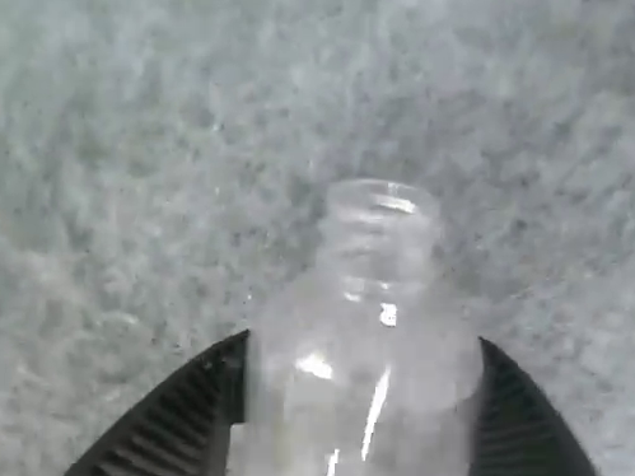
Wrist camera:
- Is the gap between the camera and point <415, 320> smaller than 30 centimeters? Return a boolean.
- true
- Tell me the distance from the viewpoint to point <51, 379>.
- Around 14 centimeters.
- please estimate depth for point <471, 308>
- Roughly 15 centimeters.
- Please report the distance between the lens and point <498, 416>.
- 10 centimeters or so.
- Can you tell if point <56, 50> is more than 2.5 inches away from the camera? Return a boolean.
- true
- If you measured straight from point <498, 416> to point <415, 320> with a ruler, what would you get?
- Around 3 centimeters.
